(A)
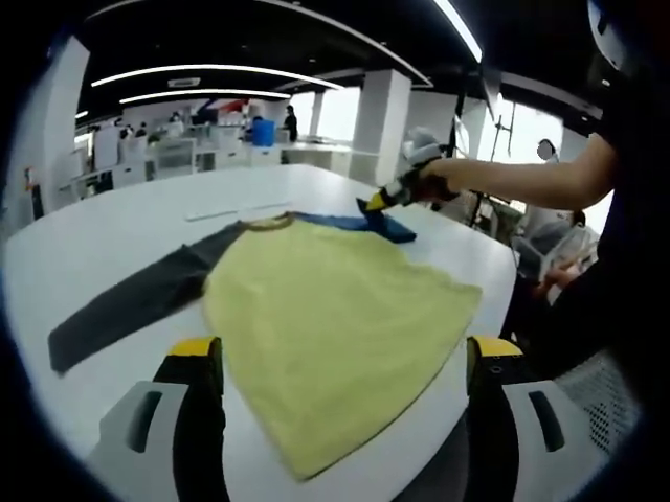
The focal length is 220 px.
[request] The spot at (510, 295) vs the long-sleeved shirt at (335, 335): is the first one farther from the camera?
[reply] yep
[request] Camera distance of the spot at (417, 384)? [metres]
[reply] 0.18 m
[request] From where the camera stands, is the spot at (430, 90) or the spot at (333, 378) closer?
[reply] the spot at (333, 378)
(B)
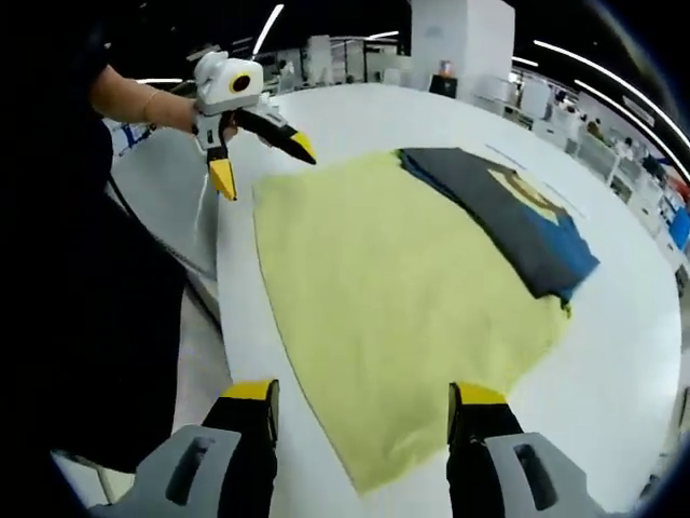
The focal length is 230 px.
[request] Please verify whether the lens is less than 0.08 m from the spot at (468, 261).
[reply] nope
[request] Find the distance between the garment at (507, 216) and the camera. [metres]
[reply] 0.23 m
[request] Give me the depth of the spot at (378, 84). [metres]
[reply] 1.28 m
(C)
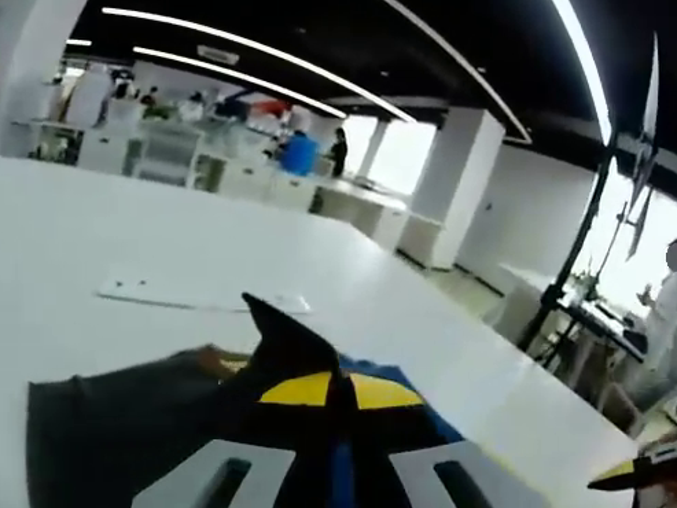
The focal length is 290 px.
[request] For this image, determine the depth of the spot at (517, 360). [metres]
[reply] 0.48 m
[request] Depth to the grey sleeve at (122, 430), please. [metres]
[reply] 0.14 m
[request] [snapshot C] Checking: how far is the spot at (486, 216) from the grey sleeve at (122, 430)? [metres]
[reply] 5.31 m
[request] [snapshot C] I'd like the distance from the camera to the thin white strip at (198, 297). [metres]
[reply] 0.34 m
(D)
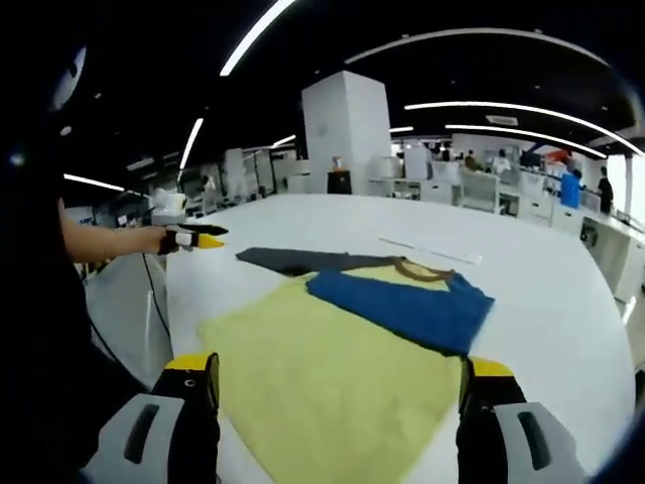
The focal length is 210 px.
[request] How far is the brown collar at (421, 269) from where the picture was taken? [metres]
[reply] 0.41 m
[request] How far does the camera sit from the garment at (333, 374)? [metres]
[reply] 0.22 m
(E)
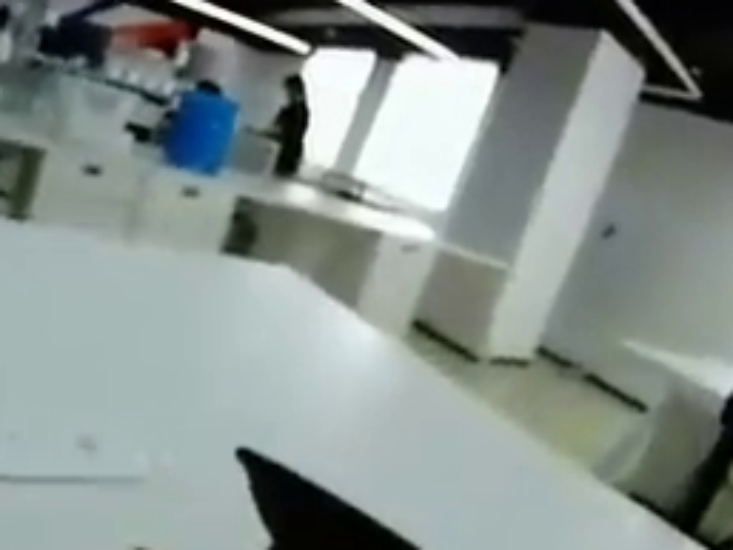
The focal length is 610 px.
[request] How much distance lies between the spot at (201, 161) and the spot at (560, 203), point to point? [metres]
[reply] 2.80 m
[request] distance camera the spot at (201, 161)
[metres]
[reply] 2.48 m
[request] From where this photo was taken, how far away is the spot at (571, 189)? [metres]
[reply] 4.33 m
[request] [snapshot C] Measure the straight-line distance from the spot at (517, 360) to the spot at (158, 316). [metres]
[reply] 0.61 m
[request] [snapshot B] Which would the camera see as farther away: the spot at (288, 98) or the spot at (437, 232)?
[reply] the spot at (288, 98)
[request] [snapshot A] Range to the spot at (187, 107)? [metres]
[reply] 4.16 m
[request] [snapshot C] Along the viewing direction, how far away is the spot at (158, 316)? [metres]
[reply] 0.28 m
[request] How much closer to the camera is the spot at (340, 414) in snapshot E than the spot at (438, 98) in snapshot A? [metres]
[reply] 3.36 m
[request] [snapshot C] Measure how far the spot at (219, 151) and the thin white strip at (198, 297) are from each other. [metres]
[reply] 2.03 m
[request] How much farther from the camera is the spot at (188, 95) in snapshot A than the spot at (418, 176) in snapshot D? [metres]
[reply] 1.78 m
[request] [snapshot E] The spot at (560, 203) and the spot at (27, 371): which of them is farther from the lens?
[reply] the spot at (560, 203)
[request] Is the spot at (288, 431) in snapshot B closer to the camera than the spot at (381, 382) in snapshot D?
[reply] yep
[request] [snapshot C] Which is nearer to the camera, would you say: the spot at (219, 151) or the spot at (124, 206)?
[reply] the spot at (124, 206)
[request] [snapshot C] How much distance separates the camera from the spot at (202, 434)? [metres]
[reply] 0.17 m
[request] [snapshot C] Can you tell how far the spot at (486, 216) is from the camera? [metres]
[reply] 4.61 m
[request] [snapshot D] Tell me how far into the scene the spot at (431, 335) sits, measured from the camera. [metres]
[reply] 0.25 m
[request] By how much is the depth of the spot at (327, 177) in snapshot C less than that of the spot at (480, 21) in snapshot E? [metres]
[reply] 1.37 m
